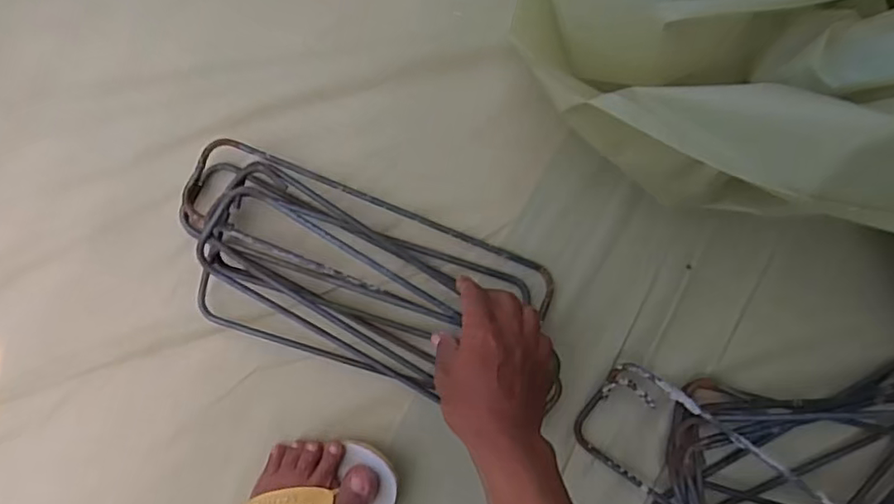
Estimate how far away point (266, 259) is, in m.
0.540
